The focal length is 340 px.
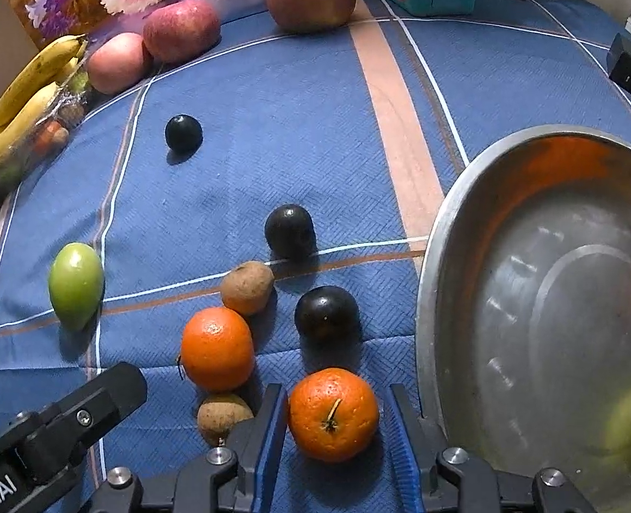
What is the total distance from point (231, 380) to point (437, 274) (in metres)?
0.092

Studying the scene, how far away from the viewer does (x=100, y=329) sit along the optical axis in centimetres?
17.4

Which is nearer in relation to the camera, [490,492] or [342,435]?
[490,492]

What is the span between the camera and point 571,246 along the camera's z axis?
0.141 m

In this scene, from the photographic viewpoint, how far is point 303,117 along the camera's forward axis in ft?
0.665

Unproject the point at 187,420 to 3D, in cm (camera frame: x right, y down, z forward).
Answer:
(-6.5, 7.9, 14.3)

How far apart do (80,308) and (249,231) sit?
0.114 meters

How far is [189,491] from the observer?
0.058 meters

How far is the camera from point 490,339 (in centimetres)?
13.2

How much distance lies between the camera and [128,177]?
22.0 centimetres

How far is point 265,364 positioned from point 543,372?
0.132 meters

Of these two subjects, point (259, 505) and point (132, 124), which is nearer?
point (259, 505)

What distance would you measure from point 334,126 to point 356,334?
126mm

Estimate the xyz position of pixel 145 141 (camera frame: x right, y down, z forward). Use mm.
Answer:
(-135, -96, 232)

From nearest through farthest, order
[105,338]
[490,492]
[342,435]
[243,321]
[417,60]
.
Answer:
[490,492], [342,435], [243,321], [105,338], [417,60]

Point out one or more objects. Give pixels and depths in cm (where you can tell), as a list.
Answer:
- steel bowl (442,282): 11.9 cm
- black adapter (630,67)
- orange (332,413): 10.7 cm

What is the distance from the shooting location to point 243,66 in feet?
0.801

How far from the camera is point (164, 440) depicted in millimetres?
141
